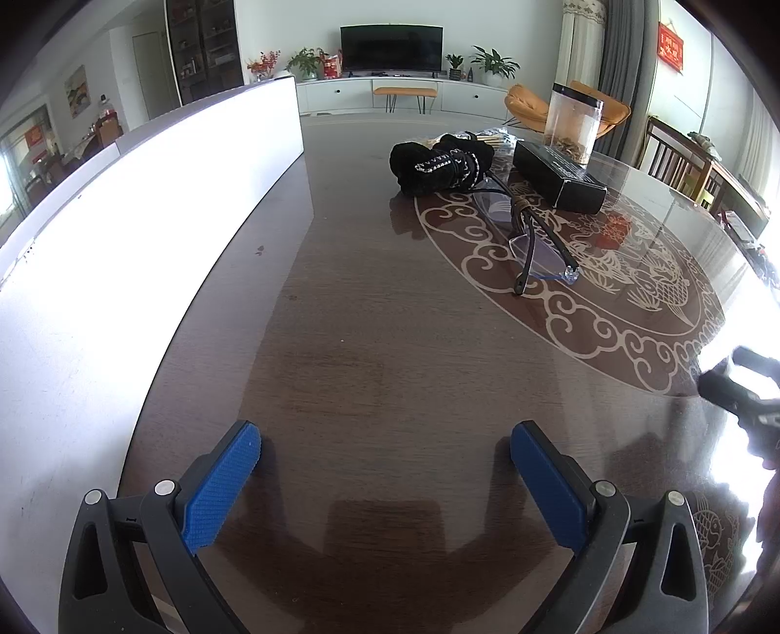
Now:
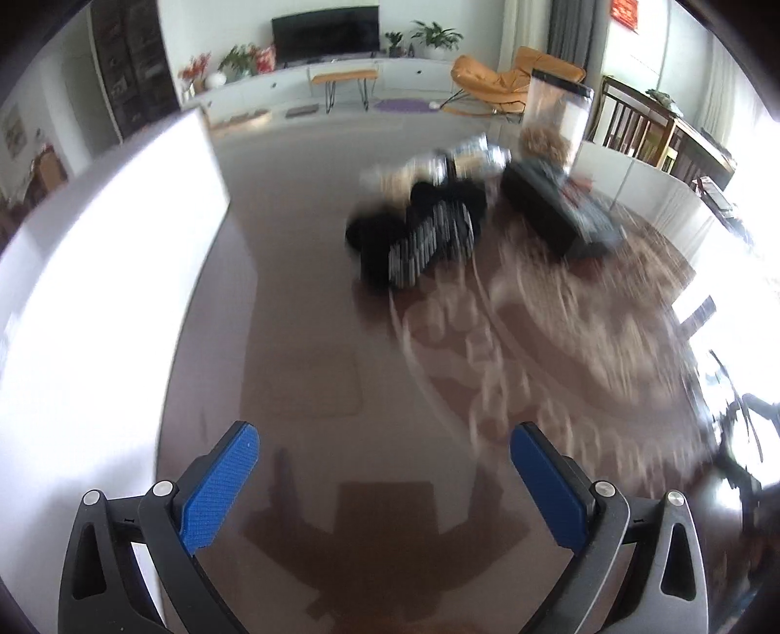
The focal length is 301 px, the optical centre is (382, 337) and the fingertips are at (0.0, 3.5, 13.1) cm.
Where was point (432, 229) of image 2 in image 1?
[448, 161]
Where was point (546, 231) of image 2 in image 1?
[541, 186]
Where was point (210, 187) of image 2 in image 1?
[288, 138]
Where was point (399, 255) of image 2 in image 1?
[422, 168]
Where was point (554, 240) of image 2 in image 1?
[547, 190]
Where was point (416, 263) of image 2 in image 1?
[435, 178]
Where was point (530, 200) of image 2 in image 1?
[531, 165]
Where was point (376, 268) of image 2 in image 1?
[405, 177]
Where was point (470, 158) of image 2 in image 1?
[490, 137]
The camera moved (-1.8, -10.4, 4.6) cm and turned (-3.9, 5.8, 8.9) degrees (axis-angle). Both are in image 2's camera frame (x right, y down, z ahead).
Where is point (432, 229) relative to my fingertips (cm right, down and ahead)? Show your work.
Same point in image 1: (448, 161)
Lens distortion: too large to triangulate
Depth by eye ≈ 15.5 cm
Right of the camera ≈ 2.7 cm
Down from the camera ≈ -5.8 cm
Offset = (right, down, depth) - fingertips = (2.7, -5.8, 15.5) - (0.0, 3.5, 13.1) = (2.7, -9.3, 2.4) cm
Between the fingers? no
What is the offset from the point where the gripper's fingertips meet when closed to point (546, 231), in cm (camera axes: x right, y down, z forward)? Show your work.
Same point in image 1: (541, 186)
Lens distortion: too large to triangulate
Depth by eye ≈ 19.9 cm
Right of the camera ≈ 12.7 cm
Down from the camera ≈ -8.2 cm
Offset = (right, down, depth) - fingertips = (12.7, -8.2, 19.9) - (0.0, 3.5, 13.1) = (12.7, -11.7, 6.8) cm
Between the fingers? no
